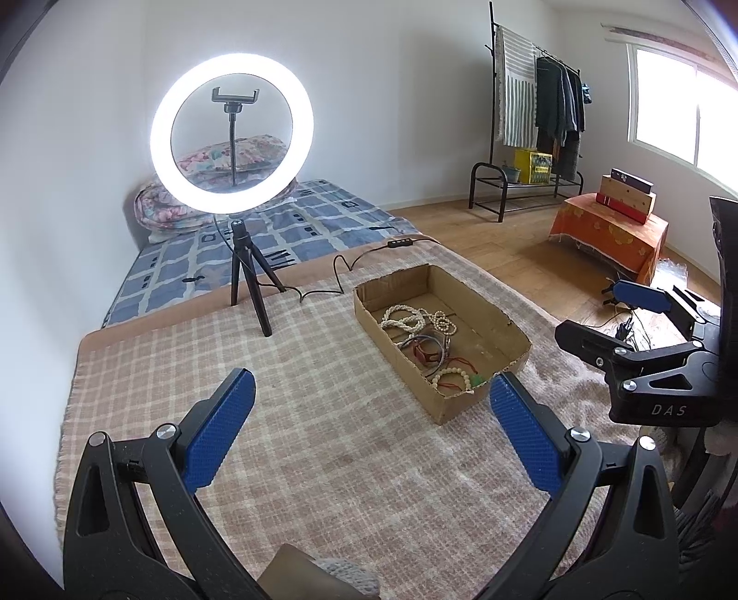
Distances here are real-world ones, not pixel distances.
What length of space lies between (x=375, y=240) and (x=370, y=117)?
124.2cm

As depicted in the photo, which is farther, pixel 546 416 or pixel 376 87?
pixel 376 87

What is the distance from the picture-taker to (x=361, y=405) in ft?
1.17

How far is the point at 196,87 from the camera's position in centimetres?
26.9

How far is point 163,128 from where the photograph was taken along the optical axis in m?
0.28

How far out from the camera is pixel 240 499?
9.31 inches

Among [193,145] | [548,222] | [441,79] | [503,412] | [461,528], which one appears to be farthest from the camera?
[548,222]

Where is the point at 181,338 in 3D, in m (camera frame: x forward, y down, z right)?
(0.462, 0.092, -0.367)

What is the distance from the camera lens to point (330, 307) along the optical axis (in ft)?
1.78

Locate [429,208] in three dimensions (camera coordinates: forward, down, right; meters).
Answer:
(2.056, -0.627, 0.448)

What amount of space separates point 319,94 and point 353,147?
42.0cm

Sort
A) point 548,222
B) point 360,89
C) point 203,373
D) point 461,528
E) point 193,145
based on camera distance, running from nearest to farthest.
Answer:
point 461,528, point 203,373, point 193,145, point 360,89, point 548,222

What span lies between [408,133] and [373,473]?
2.00 m

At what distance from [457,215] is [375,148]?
74.2 centimetres

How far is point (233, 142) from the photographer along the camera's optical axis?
35.6 cm

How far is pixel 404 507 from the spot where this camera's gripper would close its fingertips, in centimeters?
22.9

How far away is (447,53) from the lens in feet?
4.93

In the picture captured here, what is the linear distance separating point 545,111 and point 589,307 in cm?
166.2

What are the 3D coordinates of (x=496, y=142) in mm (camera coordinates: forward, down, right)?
(1720, -1079, 913)

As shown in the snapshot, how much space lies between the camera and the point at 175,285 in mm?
654

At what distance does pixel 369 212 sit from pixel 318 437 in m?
0.90

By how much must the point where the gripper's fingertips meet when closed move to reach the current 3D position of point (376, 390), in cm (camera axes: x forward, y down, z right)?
(24.5, 10.2, 0.8)

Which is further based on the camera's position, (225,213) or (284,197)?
(284,197)

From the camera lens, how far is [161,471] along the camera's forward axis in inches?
1.85

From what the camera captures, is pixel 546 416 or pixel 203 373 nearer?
pixel 546 416

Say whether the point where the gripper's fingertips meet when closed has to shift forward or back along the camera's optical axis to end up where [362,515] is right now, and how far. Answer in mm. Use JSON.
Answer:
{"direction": "forward", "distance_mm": 103}

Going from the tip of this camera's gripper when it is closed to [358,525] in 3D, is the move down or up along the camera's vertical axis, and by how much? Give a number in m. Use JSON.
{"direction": "down", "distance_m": 0.210}
